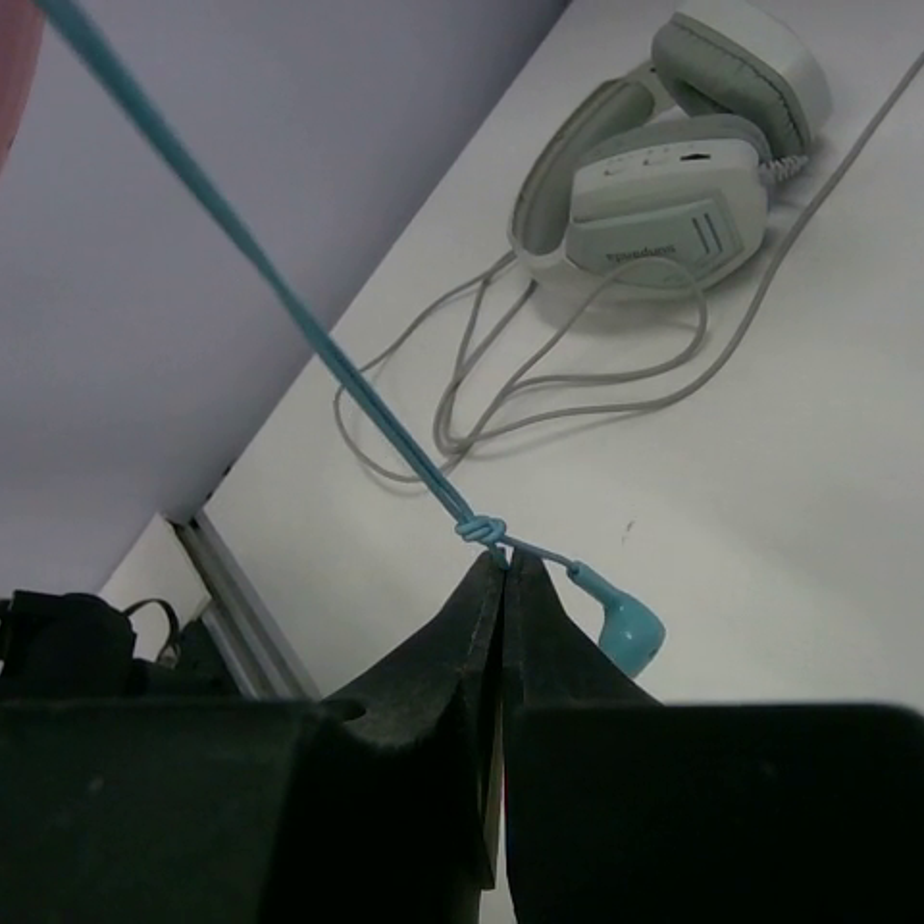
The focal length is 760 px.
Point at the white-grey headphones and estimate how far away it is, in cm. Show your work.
Pixel: (618, 191)
Edge pixels: (556, 289), (801, 44)
Apparent span = sqrt((801 - 556)^2 + (289 - 44)^2) = 346 px
Physical span: about 17.6 cm
Depth = focal length * physical span / apparent span = 760 * 17.6 / 346 = 38.7 cm
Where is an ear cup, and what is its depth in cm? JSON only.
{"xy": [703, 68], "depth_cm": 39.2}
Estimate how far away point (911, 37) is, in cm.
43.0
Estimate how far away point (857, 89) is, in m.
0.44
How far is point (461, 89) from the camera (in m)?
0.77
